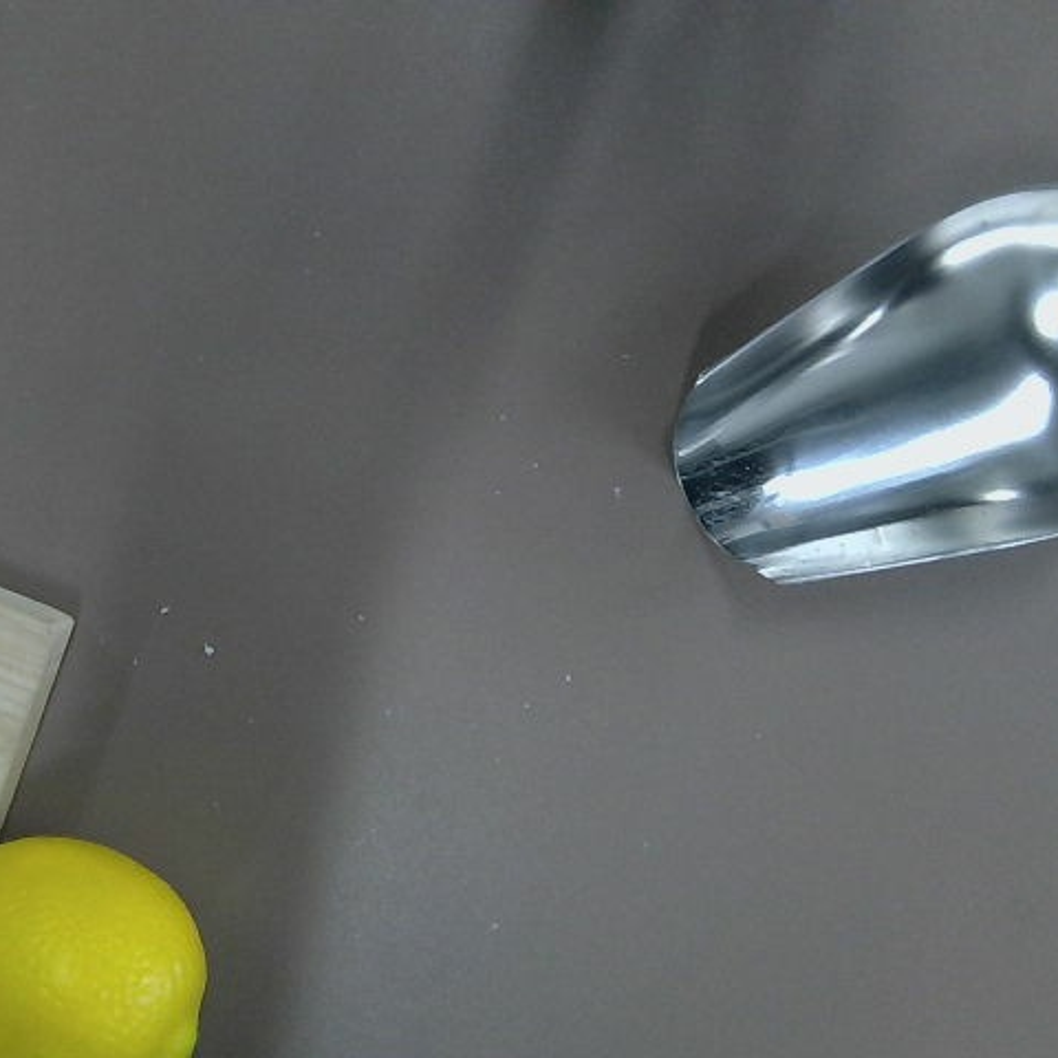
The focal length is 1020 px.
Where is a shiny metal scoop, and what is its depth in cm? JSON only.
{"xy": [946, 406], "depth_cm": 30.1}
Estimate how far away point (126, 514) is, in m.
0.334
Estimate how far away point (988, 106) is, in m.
0.317
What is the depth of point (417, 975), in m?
0.342
